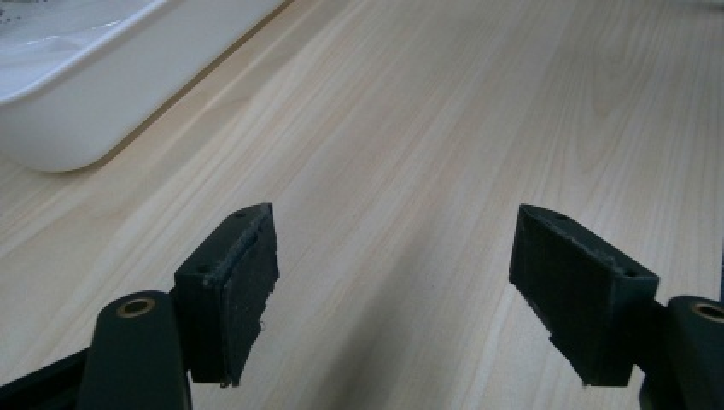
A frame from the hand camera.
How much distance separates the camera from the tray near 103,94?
0.148 m
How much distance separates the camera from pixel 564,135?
0.198 m
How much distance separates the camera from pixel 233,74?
0.202 m
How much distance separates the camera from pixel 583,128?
0.201 m
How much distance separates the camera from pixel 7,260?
0.147 m
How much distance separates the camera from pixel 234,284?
0.071 m
